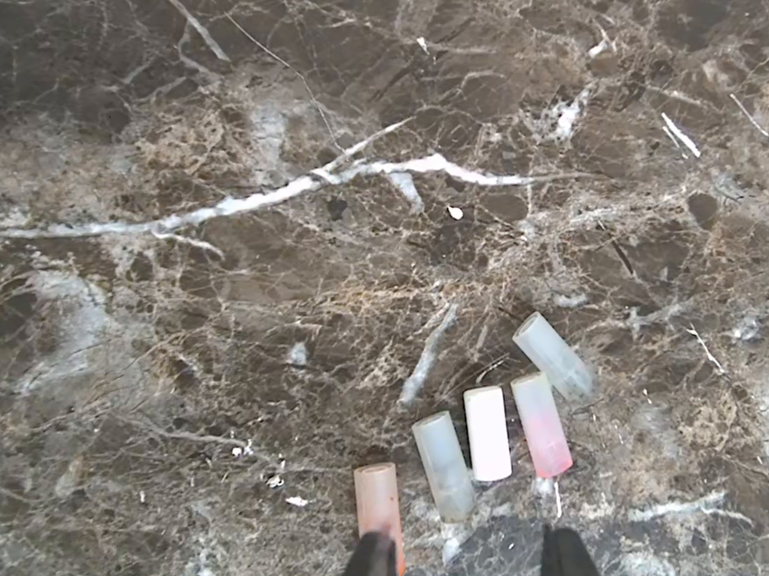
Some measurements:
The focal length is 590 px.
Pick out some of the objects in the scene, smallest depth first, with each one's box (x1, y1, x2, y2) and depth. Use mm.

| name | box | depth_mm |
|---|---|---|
| pink marker cap | [353, 463, 405, 575] | 212 |
| white marker cap | [463, 386, 512, 482] | 228 |

